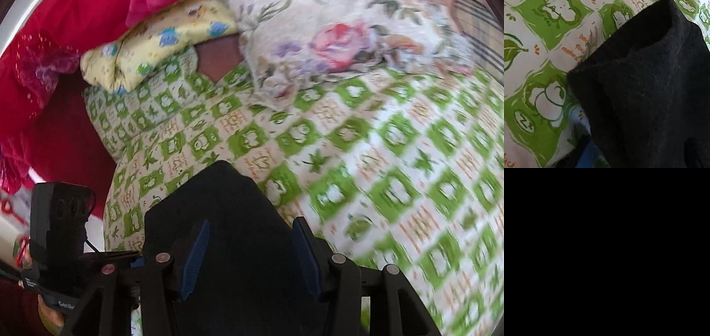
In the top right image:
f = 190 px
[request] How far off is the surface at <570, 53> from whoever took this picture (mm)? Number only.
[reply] 121
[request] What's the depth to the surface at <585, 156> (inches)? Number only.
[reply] 3.8
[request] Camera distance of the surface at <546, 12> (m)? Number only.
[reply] 0.121
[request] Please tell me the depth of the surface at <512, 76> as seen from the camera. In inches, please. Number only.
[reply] 3.8
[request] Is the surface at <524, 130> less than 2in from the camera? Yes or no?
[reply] No.
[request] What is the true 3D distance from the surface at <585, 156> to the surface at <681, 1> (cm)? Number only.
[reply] 25.2
